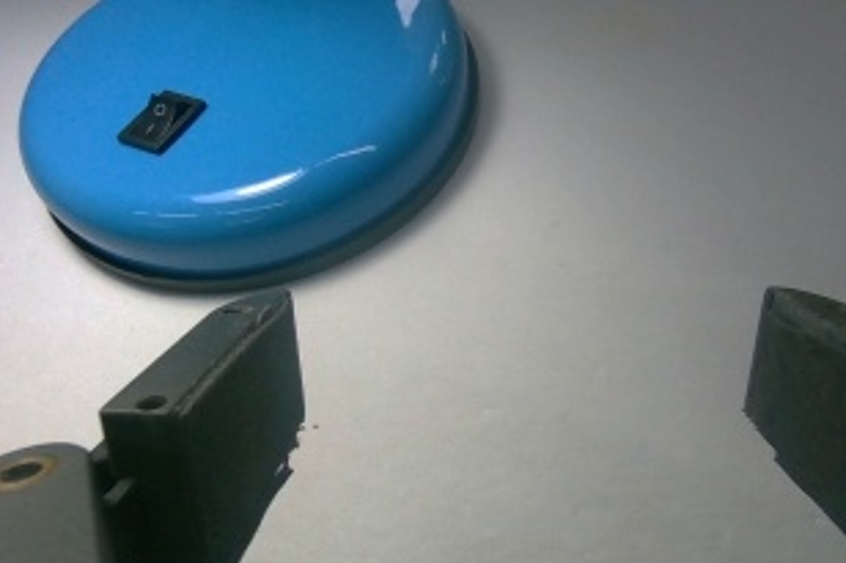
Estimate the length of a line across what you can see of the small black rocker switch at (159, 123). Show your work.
Real size ≈ 1.8 cm
Edge pixels: (139, 147), (182, 97)
Apparent size = √((182 - 139)² + (147 - 97)²) = 66 px
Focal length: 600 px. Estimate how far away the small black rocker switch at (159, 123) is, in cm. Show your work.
Depth = focal length × real size / apparent size = 600 × 1.8 / 66 = 16.4 cm
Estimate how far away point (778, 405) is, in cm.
9.0
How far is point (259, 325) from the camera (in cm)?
8.4
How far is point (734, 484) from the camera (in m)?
0.129
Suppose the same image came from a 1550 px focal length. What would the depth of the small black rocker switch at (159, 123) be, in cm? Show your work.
Depth = focal length × real size / apparent size = 1550 × 1.8 / 66 = 42.3 cm
